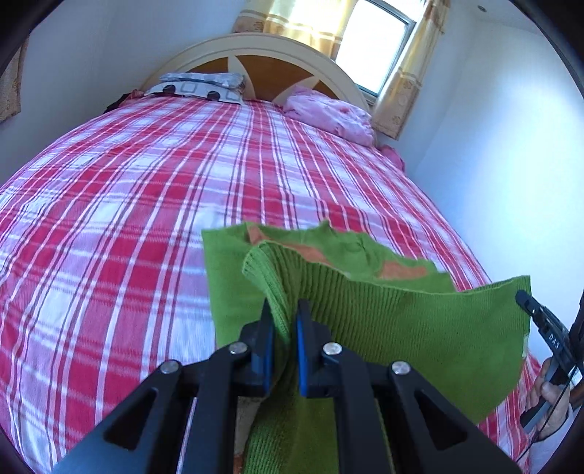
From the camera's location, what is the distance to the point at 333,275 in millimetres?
161

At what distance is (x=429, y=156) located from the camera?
168.4cm

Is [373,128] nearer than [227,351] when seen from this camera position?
No

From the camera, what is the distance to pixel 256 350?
0.244ft

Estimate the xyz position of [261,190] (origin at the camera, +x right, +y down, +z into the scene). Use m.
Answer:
(-0.044, -0.105, 0.391)

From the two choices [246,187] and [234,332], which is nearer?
[234,332]

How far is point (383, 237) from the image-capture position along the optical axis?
1.381 ft

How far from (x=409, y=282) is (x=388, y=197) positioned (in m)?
0.38

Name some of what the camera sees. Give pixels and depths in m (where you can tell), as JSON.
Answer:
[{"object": "small green knit sweater", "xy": [394, 328]}, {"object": "red plaid bed", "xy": [146, 204], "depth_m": 0.273}]

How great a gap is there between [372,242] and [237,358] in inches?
13.86

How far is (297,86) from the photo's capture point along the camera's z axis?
1.24 m

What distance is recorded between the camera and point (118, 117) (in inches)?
20.54

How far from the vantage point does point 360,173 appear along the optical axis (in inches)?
26.49

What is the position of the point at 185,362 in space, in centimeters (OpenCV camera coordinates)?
(-8.6, 9.8, 16.0)

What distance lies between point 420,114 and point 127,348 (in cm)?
225.0

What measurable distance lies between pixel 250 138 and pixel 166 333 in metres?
0.60

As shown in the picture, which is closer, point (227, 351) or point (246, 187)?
point (227, 351)

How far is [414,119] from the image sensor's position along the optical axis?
57.84 inches
